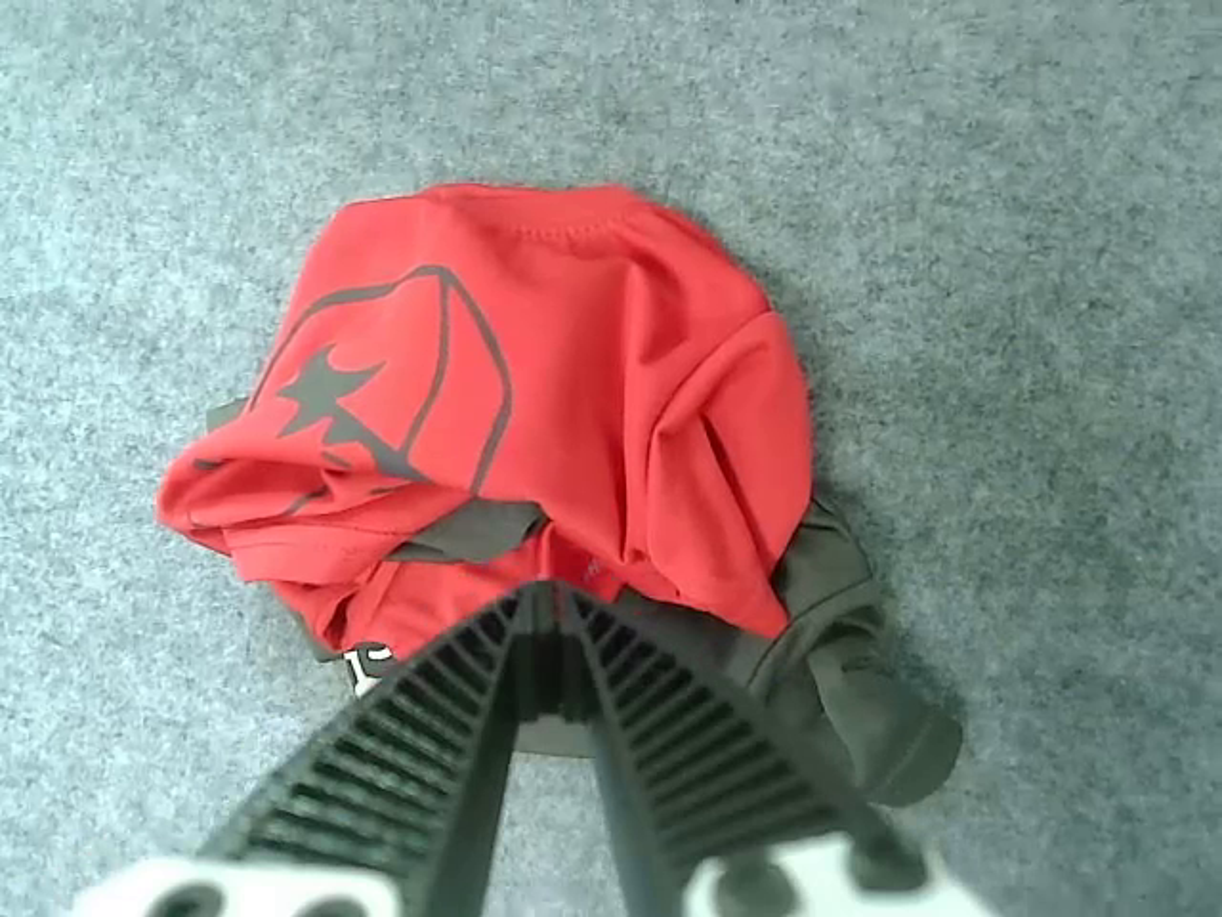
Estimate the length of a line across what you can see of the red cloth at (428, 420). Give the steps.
Physical size ≈ 17.0 cm
Opposite edges: (212, 433), (806, 399)
Size in the image = √((806 − 212)² + (433 − 399)²) = 595 px
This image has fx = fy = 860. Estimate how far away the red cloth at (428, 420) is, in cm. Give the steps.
Depth = focal length × physical size / size in the image = 860 × 17.0 / 595 = 24.6 cm
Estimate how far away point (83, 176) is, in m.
0.338
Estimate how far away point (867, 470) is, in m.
0.293
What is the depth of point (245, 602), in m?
0.313
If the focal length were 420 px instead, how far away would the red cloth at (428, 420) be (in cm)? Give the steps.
Depth = focal length × physical size / size in the image = 420 × 17.0 / 595 = 12.0 cm
